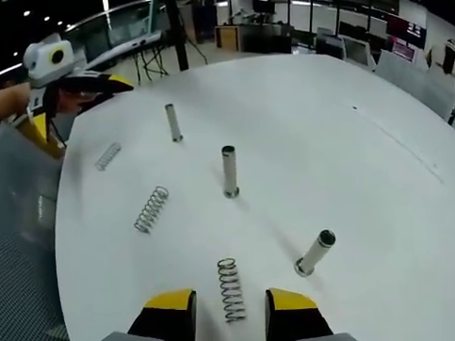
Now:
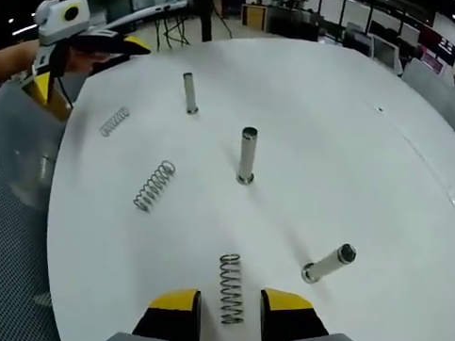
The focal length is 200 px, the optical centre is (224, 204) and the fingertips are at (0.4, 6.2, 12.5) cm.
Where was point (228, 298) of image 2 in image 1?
[229, 299]
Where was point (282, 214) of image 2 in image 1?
[268, 218]
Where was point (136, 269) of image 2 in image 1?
[141, 285]
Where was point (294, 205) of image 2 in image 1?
[279, 209]
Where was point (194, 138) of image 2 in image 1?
[182, 163]
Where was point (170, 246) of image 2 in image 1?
[170, 260]
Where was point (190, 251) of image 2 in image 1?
[189, 262]
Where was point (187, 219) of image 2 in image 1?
[184, 235]
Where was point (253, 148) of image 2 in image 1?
[234, 164]
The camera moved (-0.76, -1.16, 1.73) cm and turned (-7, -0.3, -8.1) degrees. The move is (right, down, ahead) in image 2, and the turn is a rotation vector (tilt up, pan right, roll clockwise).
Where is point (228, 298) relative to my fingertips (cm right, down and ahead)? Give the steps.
Same point in image 1: (229, 299)
Lens distortion: small
Corrected for the turn = (229, 299) rotated by (7, 0.3, 8.1) degrees = (219, 270)
Parallax in y = 270 - 298 = -28 px
Pixels from centre = 270 - 204 = 66 px
Depth = (focal length * move down - pixels from centre * move ahead) / parallax = (200 * (-1.16) - 66 * 1.73) / (-28) = (-232 - 114.18) / (-28) = -346.18 / (-28) = 12.4 cm
Right of the camera ~ 0.3 cm
Down from the camera ~ 6.4 cm
From the fingertips = (right, down, depth) - fingertips = (0.3, 6.4, 12.4) - (0.4, 6.2, 12.5) = (-0.1, 0.2, -0.1) cm
If I closed now, would that point be between the fingertips? yes
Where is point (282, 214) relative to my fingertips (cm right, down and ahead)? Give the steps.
Same point in image 1: (268, 218)
Lens distortion: small
Corrected for the turn = (268, 218) rotated by (7, 0.3, 8.1) degrees = (268, 200)
Parallax in x = 268 - 282 = -14 px
Pixels from centre = 268 - 224 = 44 px
Depth = (focal length * move right - pixels from centre * move ahead) / parallax = (200 * (-0.76) - 44 * 1.73) / (-14) = (-152 - 76.12) / (-14) = -228.12 / (-14) = 16.3 cm
Right of the camera = (x - centre x) * depth / focal length = (282 - 224) * 16.3 / 200 = 4.7 cm
Down from the camera = (y - centre y) * depth / focal length = (214 - 204) * 16.3 / 200 = 0.8 cm
From the fingertips = (right, down, depth) - fingertips = (4.7, 0.8, 16.3) - (0.4, 6.2, 12.5) = (4.3, -5.4, 3.8) cm
If I closed now, would that point be between the fingertips? no
